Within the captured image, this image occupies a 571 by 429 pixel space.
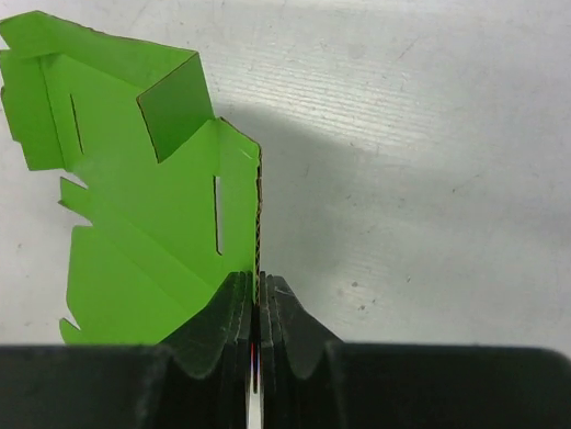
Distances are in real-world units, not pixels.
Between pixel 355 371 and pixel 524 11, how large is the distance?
1.034 ft

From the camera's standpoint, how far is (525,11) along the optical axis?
274 mm

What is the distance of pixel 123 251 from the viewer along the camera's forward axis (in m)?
0.223

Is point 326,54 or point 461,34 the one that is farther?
point 326,54

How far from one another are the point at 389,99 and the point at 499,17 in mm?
82

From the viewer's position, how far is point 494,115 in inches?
11.28

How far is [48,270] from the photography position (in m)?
0.406

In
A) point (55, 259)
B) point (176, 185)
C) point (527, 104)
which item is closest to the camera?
point (176, 185)

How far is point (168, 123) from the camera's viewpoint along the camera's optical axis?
4.69 inches

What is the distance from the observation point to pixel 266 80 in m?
0.324

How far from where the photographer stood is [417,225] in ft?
1.011

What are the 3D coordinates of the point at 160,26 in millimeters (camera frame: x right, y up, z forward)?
(-102, 154, 342)

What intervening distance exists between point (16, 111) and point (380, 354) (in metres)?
0.258

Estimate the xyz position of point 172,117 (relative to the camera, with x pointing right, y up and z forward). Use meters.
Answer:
(-0.032, 0.028, 0.121)

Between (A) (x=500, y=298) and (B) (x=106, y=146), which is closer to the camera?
(B) (x=106, y=146)

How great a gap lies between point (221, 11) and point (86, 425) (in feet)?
1.138

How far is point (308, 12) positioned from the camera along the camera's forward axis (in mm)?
309

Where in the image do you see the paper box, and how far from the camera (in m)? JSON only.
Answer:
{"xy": [150, 214], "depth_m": 0.192}
